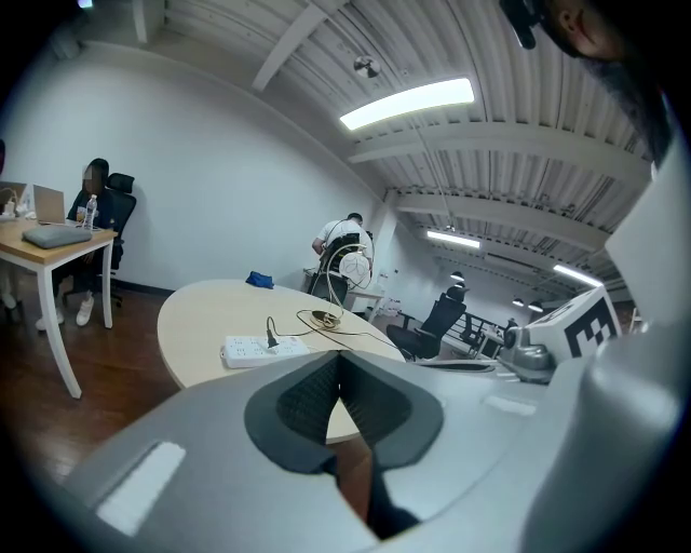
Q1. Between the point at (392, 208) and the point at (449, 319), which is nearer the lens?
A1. The point at (449, 319)

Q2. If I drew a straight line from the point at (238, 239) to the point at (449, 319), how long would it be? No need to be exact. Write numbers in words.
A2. Two hundred forty-six centimetres

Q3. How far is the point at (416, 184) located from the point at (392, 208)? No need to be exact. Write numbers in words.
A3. Seventy-one centimetres

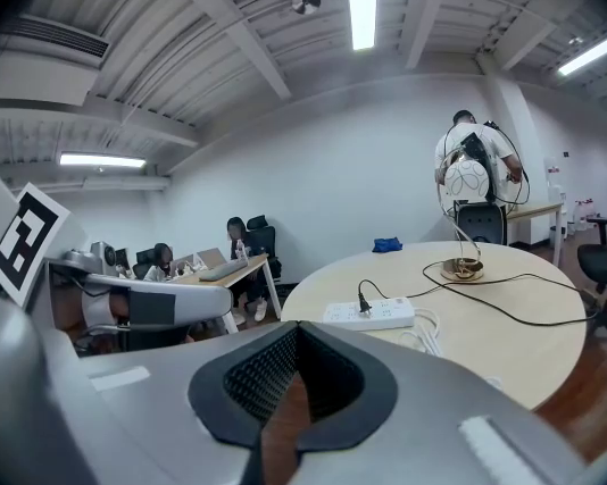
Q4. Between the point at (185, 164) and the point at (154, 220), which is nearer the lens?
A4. The point at (185, 164)

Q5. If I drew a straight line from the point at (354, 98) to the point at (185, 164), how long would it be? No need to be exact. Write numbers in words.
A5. Two hundred eighty-four centimetres

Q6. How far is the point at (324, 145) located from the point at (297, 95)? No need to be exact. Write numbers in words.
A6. Eighty-one centimetres

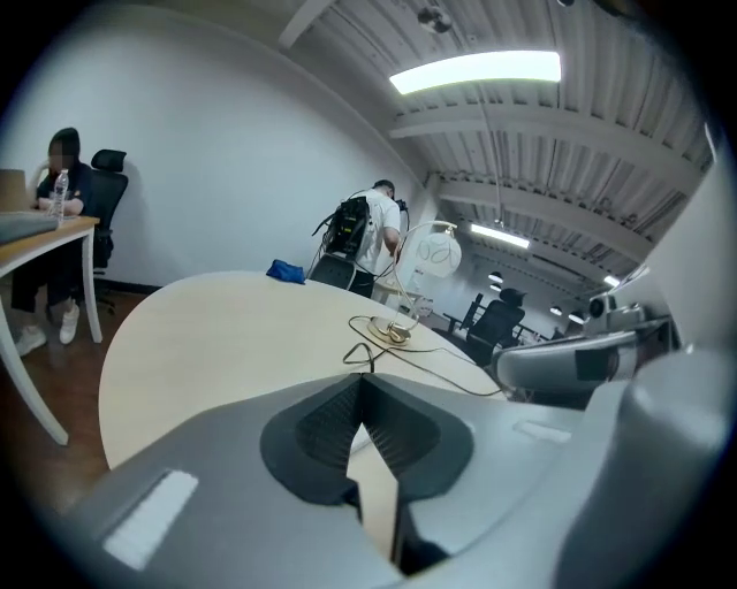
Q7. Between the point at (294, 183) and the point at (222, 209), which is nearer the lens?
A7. The point at (222, 209)

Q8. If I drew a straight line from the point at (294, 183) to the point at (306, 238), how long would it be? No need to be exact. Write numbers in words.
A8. Sixty centimetres

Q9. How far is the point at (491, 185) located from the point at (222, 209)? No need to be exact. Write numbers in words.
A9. Three hundred sixty-six centimetres

